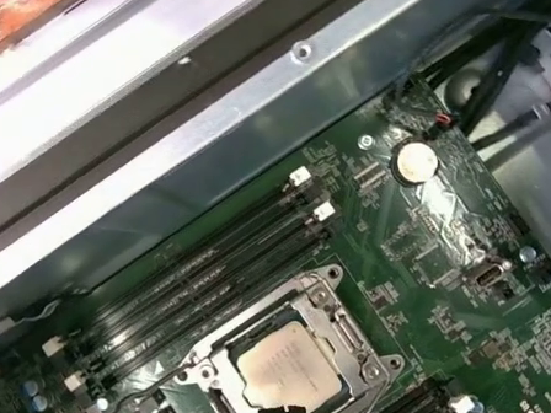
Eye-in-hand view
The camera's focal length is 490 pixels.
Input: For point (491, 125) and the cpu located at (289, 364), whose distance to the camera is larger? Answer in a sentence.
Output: That's point (491, 125).
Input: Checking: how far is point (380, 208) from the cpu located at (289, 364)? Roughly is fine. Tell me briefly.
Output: Straight line: 92 millimetres.
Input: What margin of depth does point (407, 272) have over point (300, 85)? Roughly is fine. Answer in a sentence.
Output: The gap is 143 millimetres.
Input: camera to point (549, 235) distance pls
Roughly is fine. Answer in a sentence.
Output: Its depth is about 266 millimetres.
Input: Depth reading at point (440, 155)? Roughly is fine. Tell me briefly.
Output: 257 millimetres or so.
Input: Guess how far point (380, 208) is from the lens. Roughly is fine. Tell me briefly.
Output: Approximately 254 millimetres.
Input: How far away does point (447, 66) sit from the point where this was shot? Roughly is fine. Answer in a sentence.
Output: The camera is 275 millimetres from point (447, 66).
